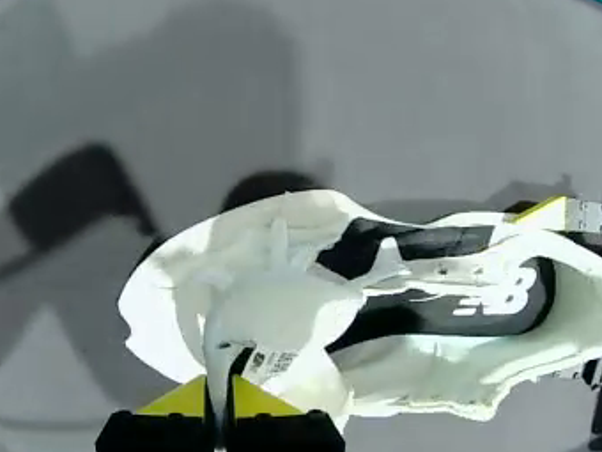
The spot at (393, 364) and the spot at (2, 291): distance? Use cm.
Roughly 28.1 centimeters
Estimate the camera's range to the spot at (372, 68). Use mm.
Roughly 228 millimeters
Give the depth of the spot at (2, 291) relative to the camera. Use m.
Roughly 0.216 meters
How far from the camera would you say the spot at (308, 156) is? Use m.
Roughly 0.230 meters
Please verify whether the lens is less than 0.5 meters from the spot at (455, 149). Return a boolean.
True
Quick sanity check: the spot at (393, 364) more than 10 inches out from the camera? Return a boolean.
False
